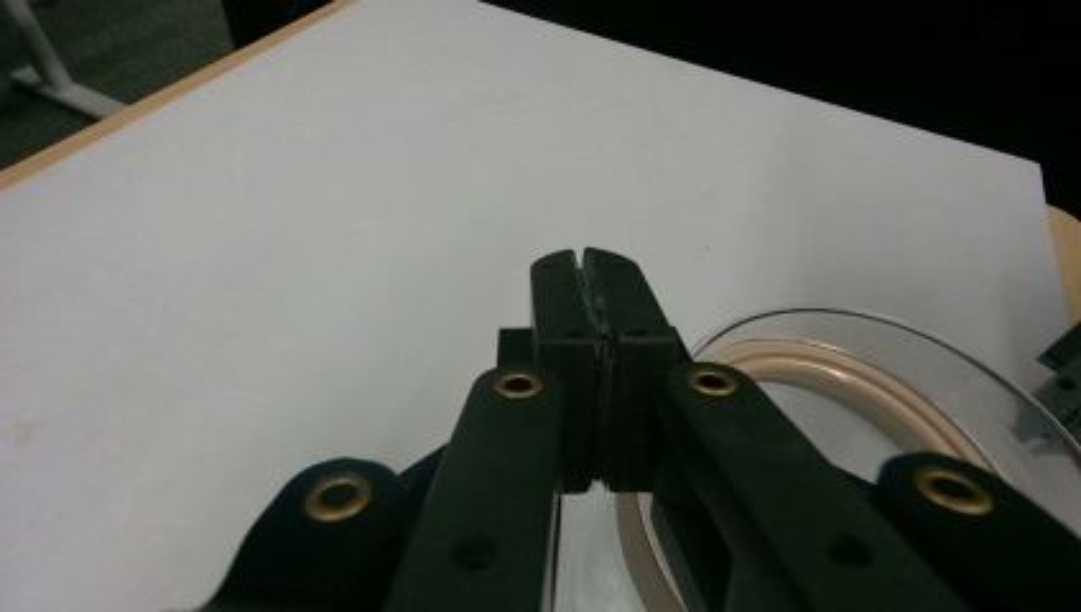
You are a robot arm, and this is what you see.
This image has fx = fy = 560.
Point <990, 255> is 0.000 m above the table.
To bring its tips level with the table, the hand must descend 0.115 m.
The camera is 0.193 m above the table.
